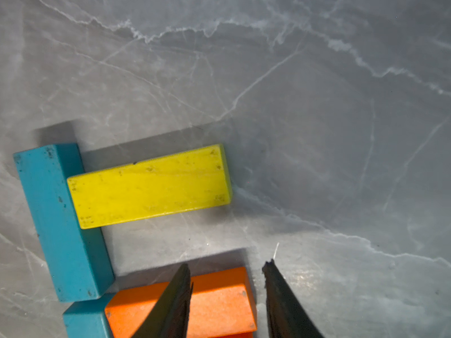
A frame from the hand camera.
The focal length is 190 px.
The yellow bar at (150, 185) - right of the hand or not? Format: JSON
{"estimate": false}
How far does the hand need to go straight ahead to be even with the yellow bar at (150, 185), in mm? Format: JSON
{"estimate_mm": 25}
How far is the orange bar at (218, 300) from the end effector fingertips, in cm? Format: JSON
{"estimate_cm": 2.7}
